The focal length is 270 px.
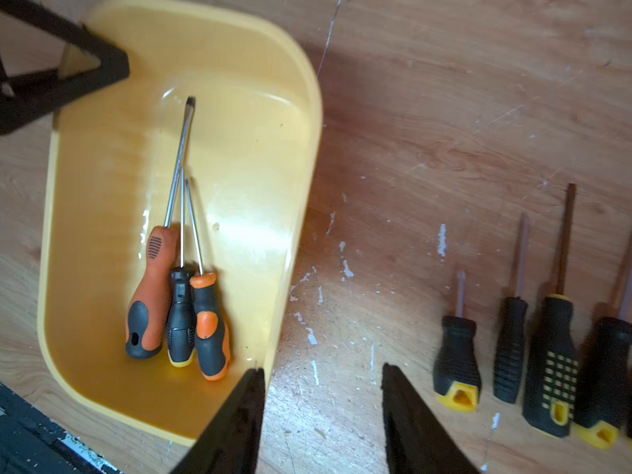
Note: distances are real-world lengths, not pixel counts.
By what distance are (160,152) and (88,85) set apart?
65 mm

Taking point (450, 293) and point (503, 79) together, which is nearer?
point (450, 293)

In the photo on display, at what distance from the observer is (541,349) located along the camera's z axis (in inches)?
7.84

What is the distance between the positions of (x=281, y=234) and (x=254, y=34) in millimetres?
125

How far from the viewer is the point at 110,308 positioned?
22.5cm

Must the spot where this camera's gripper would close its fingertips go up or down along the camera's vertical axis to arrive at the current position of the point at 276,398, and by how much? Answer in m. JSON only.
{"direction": "down", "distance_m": 0.083}

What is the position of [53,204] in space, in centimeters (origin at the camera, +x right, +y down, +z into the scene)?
(-16.9, -2.0, 17.5)

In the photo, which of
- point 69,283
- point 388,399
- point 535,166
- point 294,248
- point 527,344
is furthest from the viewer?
point 535,166

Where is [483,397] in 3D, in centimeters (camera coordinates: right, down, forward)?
(13.8, 12.2, 21.6)

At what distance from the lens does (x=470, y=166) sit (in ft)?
0.811

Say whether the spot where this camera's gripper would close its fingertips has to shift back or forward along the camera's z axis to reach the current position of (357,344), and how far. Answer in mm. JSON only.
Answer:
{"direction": "forward", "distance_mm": 139}

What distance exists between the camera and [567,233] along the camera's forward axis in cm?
22.4

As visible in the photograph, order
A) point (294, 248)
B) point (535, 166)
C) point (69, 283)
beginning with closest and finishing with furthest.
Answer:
point (294, 248) → point (69, 283) → point (535, 166)

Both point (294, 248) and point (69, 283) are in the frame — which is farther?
point (69, 283)

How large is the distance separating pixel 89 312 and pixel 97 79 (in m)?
0.157

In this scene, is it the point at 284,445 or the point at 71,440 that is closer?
the point at 284,445

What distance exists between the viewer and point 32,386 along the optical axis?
10.56 inches

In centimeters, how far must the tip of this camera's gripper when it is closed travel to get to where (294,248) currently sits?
7.2

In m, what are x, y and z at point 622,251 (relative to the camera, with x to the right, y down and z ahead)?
(0.261, 0.012, 0.219)

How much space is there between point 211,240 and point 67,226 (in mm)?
92

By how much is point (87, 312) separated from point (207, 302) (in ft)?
0.291

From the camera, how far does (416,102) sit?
0.265m

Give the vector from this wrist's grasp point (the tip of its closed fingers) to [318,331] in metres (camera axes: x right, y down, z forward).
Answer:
(-0.001, 0.030, 0.145)

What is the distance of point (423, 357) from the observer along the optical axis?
226mm

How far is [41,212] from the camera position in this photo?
301mm

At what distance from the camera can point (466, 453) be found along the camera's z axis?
0.211m

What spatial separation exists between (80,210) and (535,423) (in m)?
0.354
